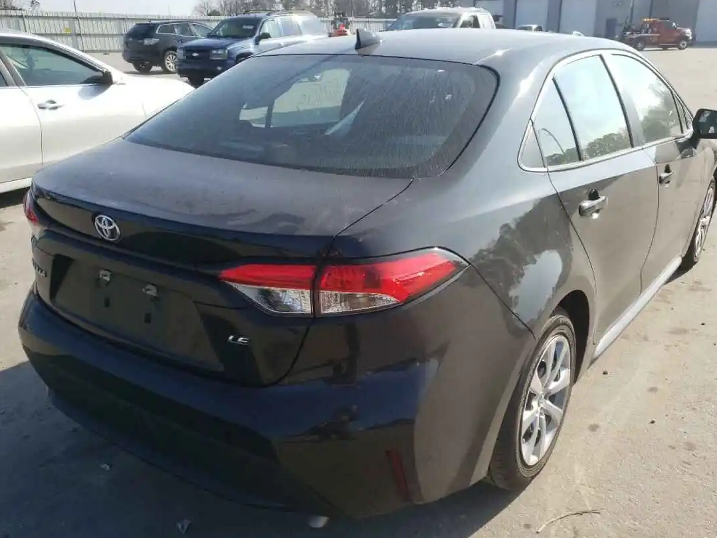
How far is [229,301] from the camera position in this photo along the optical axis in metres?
1.92

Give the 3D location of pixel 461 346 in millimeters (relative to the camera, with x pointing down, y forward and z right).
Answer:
(230, 2034, 306)

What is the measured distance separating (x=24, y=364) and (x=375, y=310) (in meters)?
2.56

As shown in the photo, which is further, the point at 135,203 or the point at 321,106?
the point at 321,106

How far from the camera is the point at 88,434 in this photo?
119 inches

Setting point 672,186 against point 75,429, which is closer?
point 75,429

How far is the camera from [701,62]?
30370 millimetres

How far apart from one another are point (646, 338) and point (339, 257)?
9.42 ft

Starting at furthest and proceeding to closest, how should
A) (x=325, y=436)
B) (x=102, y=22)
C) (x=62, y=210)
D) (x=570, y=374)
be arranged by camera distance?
1. (x=102, y=22)
2. (x=570, y=374)
3. (x=62, y=210)
4. (x=325, y=436)

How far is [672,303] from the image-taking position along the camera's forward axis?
15.0 feet

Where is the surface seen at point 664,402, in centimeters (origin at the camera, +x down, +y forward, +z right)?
(66, 337, 151)

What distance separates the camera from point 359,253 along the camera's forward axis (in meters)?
1.85

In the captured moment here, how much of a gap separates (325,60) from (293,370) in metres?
1.66

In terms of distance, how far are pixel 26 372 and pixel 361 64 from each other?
2330mm

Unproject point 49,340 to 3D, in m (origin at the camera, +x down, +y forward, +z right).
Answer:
(0.26, 2.43, -1.10)

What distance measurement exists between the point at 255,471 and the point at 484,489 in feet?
3.70

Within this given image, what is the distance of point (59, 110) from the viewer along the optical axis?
21.2 ft

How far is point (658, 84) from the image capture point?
3947 mm

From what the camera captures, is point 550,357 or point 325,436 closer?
point 325,436

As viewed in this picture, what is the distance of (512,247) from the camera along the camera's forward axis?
7.33ft

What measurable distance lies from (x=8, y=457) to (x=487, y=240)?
2206mm

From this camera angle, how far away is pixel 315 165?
2336 millimetres

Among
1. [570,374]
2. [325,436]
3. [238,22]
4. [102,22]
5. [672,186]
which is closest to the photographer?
[325,436]
